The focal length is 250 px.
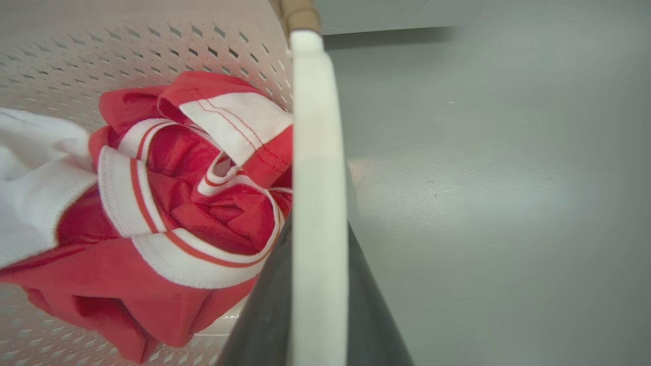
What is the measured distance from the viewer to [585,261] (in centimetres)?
19.6

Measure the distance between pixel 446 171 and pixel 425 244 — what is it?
0.068m

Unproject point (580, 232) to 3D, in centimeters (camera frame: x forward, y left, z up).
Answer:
(19.8, -20.8, -2.4)

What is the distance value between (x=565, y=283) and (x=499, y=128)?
0.140 m

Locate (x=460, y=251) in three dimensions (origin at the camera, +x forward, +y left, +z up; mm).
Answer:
(217, -117, -42)

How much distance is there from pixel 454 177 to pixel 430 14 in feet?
0.478

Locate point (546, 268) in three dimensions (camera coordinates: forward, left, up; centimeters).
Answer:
(20.2, -18.3, -5.5)

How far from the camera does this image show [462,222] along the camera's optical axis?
0.715 feet

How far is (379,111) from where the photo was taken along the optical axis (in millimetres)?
231

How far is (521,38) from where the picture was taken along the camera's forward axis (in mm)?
208

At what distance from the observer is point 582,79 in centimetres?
19.9

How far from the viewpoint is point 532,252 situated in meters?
0.205

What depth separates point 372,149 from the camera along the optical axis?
232mm

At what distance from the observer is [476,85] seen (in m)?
0.215

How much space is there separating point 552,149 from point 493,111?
58 mm

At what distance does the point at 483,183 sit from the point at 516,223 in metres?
0.043

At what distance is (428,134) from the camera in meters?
0.223
